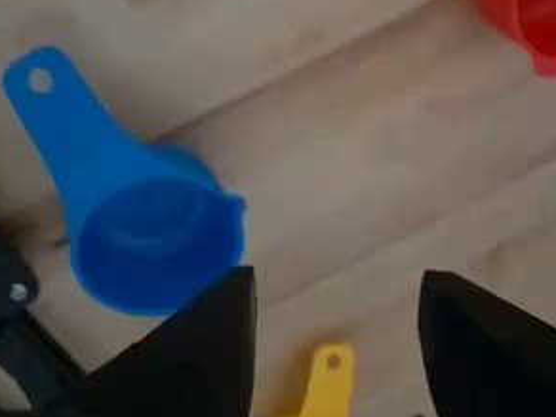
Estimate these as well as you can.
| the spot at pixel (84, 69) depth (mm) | 286 |
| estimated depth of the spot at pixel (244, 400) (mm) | 97 |
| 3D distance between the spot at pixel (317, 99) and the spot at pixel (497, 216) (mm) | 161 |
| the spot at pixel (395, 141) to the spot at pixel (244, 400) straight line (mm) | 276 |
